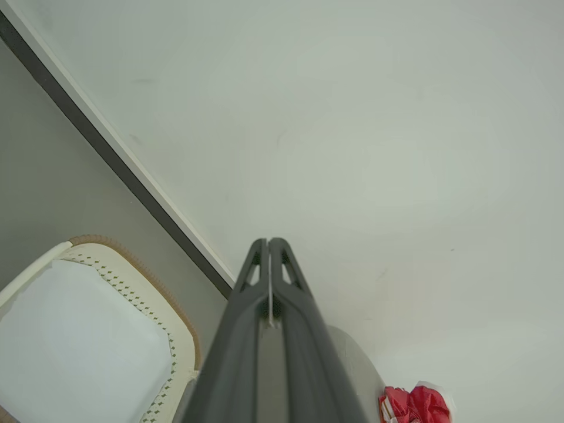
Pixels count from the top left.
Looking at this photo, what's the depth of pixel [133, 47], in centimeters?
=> 49.6
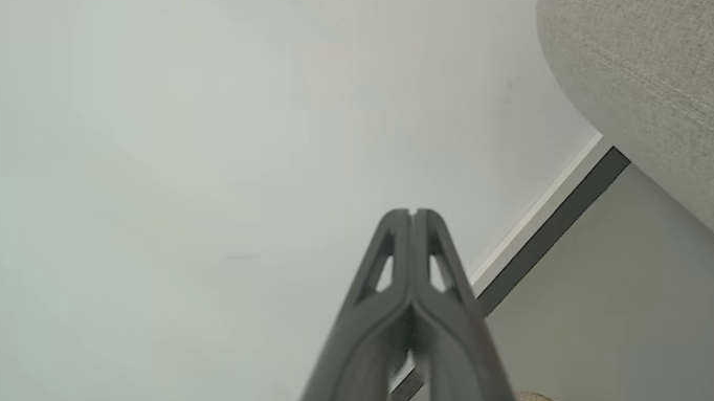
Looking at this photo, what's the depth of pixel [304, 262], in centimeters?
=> 71.0
